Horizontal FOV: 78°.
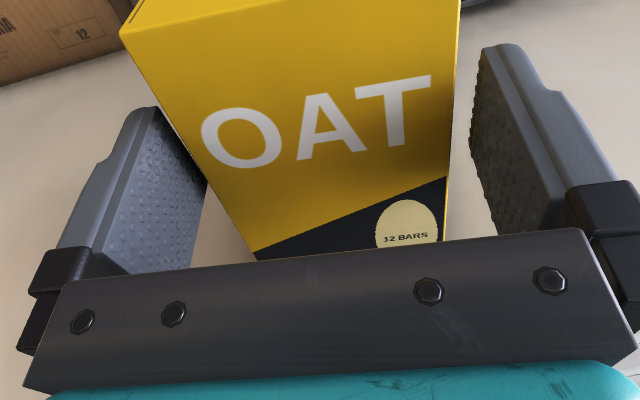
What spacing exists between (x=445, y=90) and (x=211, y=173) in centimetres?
7.6

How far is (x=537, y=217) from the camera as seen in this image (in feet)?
0.27

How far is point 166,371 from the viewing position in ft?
0.21

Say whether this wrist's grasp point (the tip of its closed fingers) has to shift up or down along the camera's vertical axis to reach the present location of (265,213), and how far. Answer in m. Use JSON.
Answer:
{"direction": "down", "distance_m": 0.029}

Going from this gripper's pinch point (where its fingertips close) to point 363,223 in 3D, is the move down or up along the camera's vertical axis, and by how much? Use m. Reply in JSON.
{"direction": "down", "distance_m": 0.033}

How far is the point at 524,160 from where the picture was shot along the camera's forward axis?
86 millimetres

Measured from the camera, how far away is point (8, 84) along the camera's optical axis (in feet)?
1.32

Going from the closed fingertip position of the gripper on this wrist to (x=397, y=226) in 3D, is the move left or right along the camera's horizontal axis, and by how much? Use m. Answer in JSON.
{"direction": "right", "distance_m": 0.029}

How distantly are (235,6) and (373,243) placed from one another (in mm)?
103

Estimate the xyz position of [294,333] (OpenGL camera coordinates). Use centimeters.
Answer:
(-0.4, -2.1, -6.2)

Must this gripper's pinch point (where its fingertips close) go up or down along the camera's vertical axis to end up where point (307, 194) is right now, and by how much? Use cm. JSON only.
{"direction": "down", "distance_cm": 2.2}

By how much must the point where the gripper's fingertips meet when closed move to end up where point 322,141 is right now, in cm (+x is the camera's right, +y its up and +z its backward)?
(0.0, -0.7, 1.0)

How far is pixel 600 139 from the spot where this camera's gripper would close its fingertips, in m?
0.17

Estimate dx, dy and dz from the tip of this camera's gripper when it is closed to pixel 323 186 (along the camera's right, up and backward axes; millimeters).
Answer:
(1, -20, -6)

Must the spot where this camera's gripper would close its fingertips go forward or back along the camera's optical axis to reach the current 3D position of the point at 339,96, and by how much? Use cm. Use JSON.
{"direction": "back", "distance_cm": 2.2}

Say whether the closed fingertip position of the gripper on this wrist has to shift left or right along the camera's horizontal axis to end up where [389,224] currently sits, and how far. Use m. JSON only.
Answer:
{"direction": "right", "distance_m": 0.026}

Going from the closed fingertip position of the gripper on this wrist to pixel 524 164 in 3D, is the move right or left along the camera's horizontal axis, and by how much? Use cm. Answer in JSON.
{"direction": "right", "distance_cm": 4.4}

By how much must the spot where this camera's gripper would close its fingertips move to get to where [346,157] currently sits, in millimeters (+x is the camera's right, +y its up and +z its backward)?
(8, -11, 5)

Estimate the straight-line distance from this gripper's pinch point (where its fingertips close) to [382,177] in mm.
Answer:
26

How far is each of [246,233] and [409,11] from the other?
0.326ft
